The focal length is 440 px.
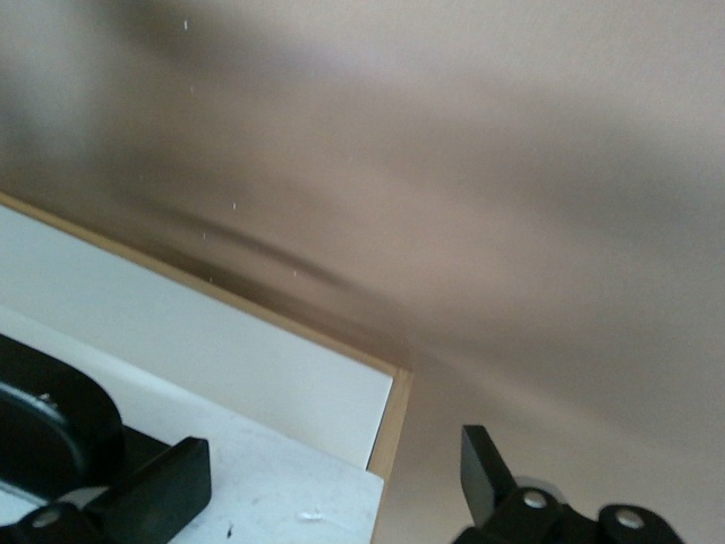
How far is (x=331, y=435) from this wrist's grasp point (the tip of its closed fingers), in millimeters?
65

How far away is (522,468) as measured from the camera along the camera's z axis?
0.298m

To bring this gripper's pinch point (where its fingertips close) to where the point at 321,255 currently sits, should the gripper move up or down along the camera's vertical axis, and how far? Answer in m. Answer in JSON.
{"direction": "up", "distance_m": 0.070}

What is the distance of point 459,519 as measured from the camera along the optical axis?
0.344m

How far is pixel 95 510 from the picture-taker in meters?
0.099

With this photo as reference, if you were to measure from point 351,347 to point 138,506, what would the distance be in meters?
0.179

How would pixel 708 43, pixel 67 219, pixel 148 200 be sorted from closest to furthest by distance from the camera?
pixel 708 43 < pixel 148 200 < pixel 67 219

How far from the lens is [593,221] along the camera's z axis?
0.206 m

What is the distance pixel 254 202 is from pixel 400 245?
8.7 centimetres

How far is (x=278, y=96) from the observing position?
0.216m

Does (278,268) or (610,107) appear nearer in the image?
(610,107)

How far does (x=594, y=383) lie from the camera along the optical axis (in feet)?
0.818

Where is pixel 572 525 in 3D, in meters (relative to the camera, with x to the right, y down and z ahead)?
(0.048, 0.058, 0.100)

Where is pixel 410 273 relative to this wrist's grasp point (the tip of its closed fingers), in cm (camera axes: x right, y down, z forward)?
(3.6, -6.0, 8.1)

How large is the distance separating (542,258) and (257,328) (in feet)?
0.543

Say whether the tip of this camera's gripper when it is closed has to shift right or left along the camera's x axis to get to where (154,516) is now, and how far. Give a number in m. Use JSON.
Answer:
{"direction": "left", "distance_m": 0.046}

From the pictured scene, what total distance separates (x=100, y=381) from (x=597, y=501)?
31.0 cm

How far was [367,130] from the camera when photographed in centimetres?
21.3

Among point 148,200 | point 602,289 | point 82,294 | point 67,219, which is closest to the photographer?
point 602,289

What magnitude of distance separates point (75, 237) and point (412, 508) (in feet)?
1.046

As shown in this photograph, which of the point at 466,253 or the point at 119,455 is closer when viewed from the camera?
the point at 119,455

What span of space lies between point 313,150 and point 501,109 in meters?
0.093

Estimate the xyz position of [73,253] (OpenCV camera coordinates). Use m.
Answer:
(-0.182, -0.013, 0.270)

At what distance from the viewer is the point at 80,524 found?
9.6 centimetres

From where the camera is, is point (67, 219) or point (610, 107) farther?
point (67, 219)

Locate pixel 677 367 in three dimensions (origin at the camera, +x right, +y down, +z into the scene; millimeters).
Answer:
(166, 50, 231)

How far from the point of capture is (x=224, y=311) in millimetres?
267
